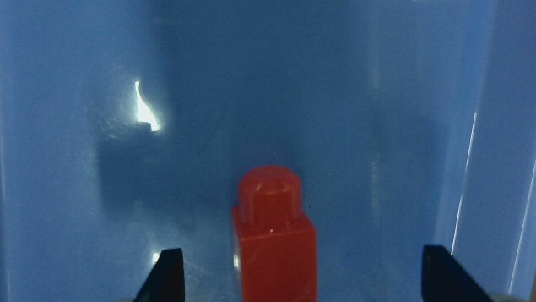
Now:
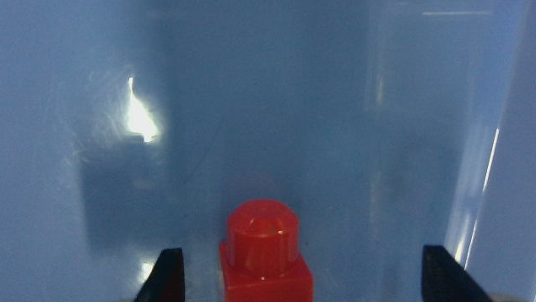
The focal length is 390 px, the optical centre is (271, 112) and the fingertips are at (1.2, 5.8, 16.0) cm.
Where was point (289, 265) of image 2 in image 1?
[294, 220]
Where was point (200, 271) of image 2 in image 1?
[213, 234]
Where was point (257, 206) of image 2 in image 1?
[264, 171]
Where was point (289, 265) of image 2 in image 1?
[294, 220]
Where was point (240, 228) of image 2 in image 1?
[250, 189]
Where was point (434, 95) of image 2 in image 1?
[421, 73]
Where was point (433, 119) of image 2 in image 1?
[421, 95]
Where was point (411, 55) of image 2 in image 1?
[401, 38]
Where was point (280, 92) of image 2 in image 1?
[280, 71]
